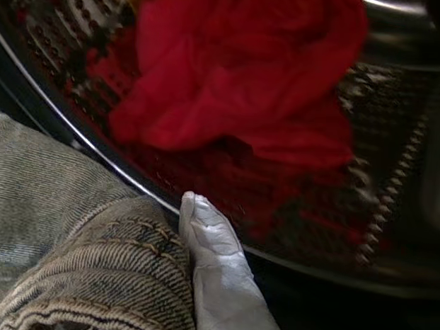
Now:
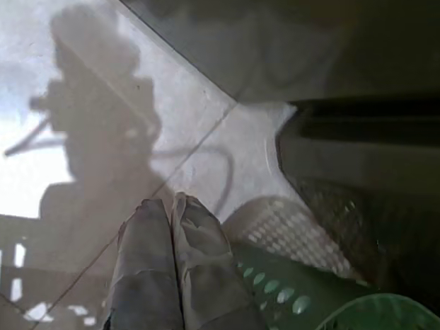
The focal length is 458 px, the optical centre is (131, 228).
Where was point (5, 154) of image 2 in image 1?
out of view
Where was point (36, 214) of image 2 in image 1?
out of view
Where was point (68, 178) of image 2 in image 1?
out of view
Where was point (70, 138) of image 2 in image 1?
out of view
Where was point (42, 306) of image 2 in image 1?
out of view
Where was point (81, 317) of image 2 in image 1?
out of view
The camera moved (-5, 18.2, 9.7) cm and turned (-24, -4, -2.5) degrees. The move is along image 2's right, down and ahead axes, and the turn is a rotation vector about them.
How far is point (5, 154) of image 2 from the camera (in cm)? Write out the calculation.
Match in image 1: out of view, so can't triangulate
Estimated depth ≈ 58.9 cm
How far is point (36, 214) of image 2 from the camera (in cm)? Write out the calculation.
Match in image 1: out of view, so can't triangulate
Estimated depth ≈ 61.5 cm
